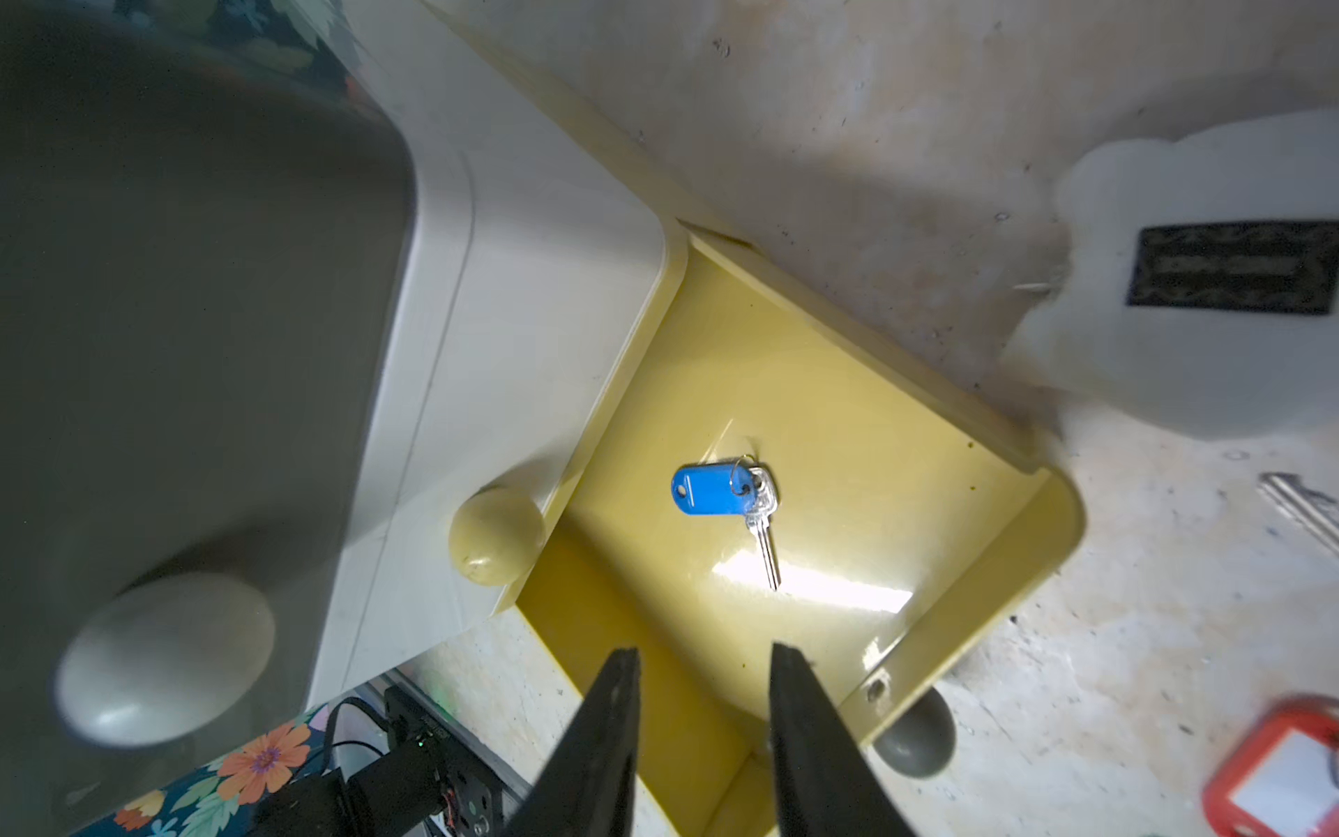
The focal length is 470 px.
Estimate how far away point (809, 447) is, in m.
0.203
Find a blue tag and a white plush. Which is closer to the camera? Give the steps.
Blue tag: pixel (713, 490), depth ≈ 22.7 cm
White plush: pixel (1194, 290), depth ≈ 10.4 cm
Comparison: 10.4 < 22.7
Closer: white plush
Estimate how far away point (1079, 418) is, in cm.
15.0
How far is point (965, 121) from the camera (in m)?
0.159
